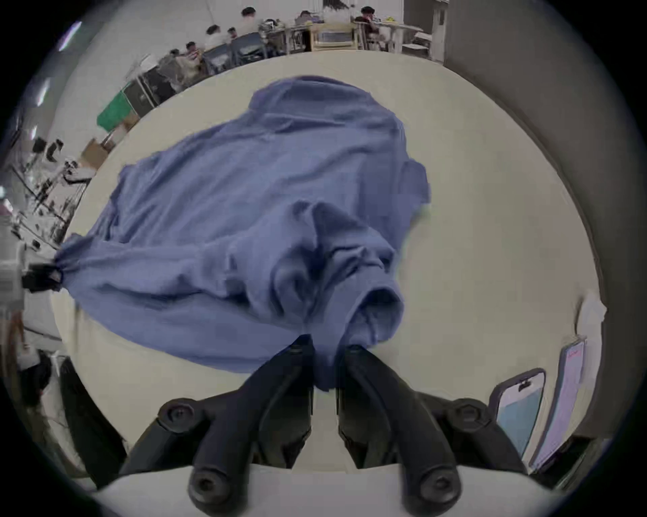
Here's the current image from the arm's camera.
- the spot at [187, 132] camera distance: 30.6 cm.
